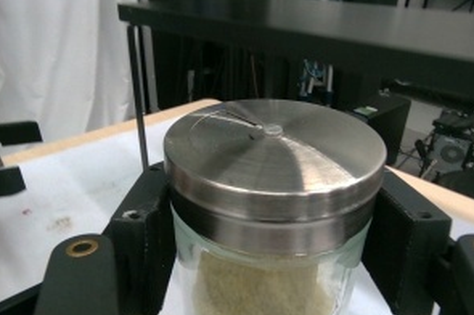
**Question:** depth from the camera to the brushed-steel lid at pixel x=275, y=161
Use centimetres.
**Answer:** 7.2 cm

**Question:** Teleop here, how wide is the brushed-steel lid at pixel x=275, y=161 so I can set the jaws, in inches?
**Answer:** 1.7 in

